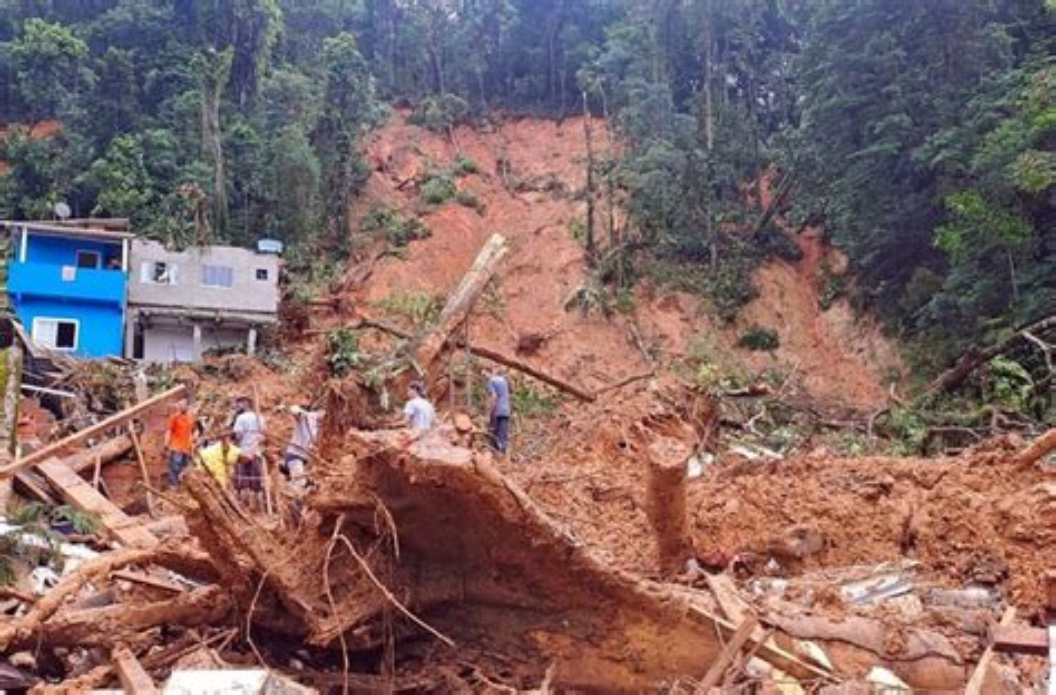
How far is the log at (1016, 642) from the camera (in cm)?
488.3
